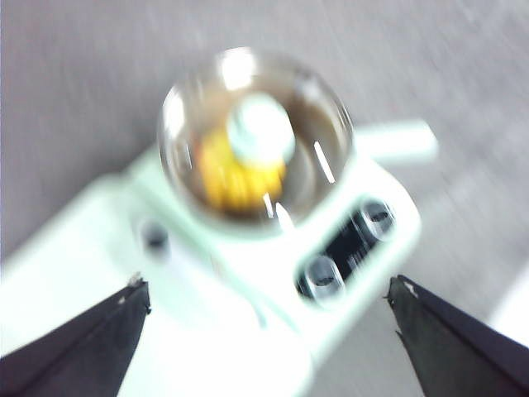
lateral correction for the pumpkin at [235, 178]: left
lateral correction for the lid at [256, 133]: left
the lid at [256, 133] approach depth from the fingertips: 158mm
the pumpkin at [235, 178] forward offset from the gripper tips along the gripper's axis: 186mm
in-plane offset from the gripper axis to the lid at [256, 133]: left: 11mm, up: 22mm
